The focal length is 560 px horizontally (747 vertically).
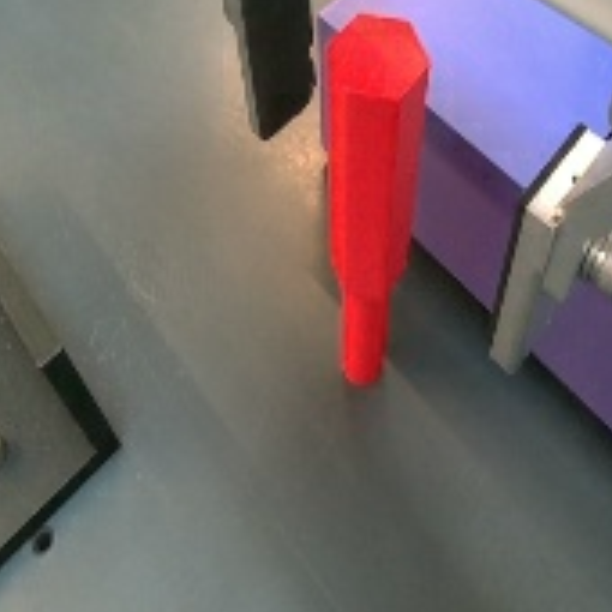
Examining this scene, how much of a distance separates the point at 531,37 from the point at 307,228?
98mm

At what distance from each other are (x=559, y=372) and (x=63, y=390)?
0.515 ft

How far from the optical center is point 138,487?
0.186 m

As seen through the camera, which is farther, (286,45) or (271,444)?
(271,444)

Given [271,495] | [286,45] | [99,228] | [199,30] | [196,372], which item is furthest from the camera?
[199,30]

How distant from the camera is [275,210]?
233 mm

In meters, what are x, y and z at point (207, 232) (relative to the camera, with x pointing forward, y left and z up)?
(0.230, 0.039, 0.022)

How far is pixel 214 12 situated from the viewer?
0.948 ft

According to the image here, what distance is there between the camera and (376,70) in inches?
4.62

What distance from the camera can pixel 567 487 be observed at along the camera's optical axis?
0.581ft

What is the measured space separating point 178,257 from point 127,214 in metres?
0.028

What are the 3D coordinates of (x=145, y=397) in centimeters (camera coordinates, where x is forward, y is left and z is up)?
(20.0, 5.5, -2.4)

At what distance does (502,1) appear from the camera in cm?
20.0

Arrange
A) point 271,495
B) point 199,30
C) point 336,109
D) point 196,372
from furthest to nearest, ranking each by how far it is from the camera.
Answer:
point 199,30 > point 196,372 > point 271,495 > point 336,109

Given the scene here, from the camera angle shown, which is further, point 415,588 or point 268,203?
point 268,203

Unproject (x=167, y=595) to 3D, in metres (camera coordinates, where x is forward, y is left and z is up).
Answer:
(0.171, 0.041, -0.065)

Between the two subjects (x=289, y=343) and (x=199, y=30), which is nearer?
(x=289, y=343)

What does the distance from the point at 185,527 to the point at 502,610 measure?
10.0 centimetres

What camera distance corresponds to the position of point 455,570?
169 mm

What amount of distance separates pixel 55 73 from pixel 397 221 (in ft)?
0.666

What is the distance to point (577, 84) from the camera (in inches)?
7.08

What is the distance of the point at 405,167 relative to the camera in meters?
0.130

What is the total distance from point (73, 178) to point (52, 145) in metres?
0.019
